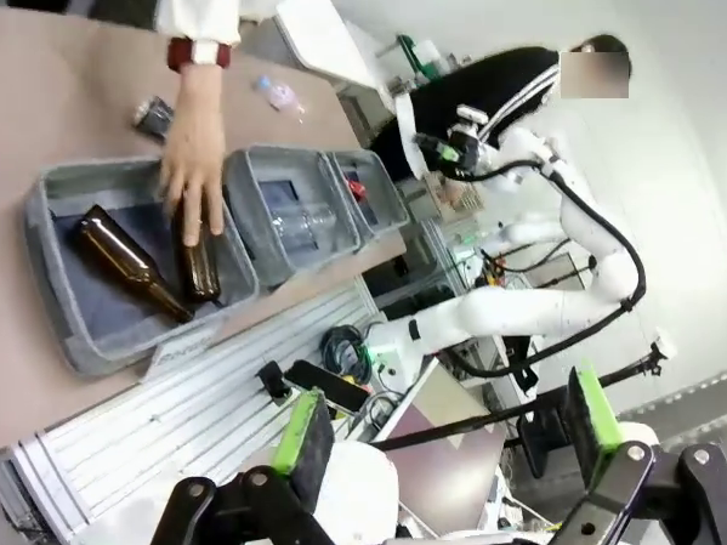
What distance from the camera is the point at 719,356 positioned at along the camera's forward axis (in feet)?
9.405

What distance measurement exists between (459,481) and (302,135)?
986 mm

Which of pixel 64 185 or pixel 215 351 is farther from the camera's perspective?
pixel 215 351

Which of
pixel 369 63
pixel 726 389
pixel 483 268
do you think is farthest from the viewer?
pixel 726 389

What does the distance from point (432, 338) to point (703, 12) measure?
11.098 feet

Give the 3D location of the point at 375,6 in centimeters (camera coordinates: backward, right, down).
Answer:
(-282.2, 8.4, -195.0)

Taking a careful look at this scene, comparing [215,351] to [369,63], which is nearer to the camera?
[215,351]

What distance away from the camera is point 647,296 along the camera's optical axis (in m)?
3.034

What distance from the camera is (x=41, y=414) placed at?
14.22 inches

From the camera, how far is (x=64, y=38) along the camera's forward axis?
0.510m

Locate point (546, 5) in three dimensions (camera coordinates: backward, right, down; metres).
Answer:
(-2.711, 1.388, -2.037)

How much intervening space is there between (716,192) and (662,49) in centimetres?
117.6

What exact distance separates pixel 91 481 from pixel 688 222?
12.303ft

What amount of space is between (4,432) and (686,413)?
160.17 inches

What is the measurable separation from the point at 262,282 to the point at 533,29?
320.2cm

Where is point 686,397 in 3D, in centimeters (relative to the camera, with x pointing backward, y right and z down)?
(-298.7, 280.9, 108.6)

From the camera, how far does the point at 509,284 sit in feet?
8.569

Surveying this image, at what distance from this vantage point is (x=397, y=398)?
117.7 centimetres

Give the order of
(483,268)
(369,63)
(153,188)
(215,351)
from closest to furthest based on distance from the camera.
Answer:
1. (153,188)
2. (215,351)
3. (369,63)
4. (483,268)

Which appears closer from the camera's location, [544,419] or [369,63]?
[369,63]

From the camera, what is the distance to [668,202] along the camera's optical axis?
2.799m

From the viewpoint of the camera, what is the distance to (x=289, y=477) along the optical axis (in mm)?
101

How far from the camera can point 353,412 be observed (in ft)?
2.521
